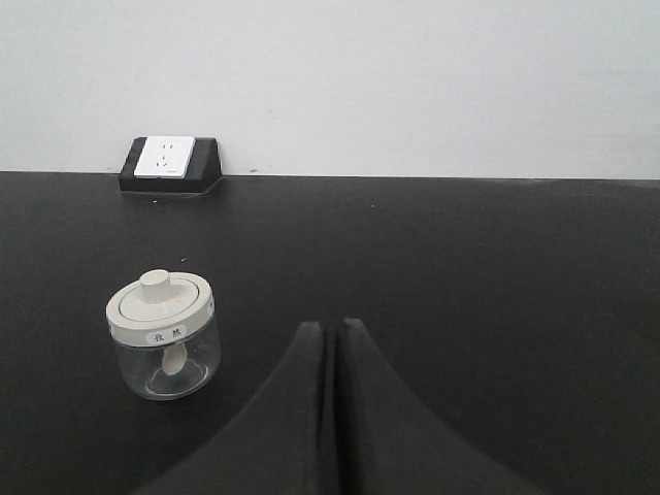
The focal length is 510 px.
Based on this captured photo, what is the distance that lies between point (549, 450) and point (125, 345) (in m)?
0.314

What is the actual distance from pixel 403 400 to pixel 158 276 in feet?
1.137

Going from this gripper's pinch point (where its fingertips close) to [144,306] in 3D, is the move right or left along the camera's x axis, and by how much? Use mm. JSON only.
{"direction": "left", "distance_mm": 142}

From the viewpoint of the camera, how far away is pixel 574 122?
794 mm

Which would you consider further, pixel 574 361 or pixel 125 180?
pixel 125 180

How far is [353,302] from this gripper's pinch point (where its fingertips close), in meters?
0.417

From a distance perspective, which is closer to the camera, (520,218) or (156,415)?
(156,415)

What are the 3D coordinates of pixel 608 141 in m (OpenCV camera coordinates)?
(0.437, -0.140, 0.802)

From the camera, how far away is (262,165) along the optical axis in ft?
2.952

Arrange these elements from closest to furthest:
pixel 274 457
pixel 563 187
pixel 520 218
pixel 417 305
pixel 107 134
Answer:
pixel 274 457 < pixel 417 305 < pixel 520 218 < pixel 563 187 < pixel 107 134

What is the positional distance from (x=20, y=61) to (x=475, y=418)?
914mm

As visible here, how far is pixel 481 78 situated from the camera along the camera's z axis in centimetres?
78.2

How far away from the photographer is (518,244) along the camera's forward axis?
0.638m

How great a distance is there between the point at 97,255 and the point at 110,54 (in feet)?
1.248

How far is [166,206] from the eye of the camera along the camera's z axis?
2.604ft

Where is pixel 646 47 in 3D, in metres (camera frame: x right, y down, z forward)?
(0.453, -0.263, 0.732)

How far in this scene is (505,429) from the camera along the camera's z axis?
0.377m

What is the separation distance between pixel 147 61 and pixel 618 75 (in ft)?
2.396

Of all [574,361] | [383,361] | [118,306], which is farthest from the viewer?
[574,361]

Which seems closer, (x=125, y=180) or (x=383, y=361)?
(x=383, y=361)

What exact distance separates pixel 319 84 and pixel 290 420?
31.12 inches

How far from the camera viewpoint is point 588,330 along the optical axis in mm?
479

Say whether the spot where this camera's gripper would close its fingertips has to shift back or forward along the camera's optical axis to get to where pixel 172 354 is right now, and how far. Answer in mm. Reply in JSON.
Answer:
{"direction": "forward", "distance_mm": 268}

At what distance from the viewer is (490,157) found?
2.745ft

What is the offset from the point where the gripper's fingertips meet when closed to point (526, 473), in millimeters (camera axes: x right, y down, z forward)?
(131, 132, 222)

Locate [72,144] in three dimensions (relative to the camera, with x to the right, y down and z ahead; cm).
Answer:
(-46.8, -15.8, 93.7)

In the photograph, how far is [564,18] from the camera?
2.388 feet
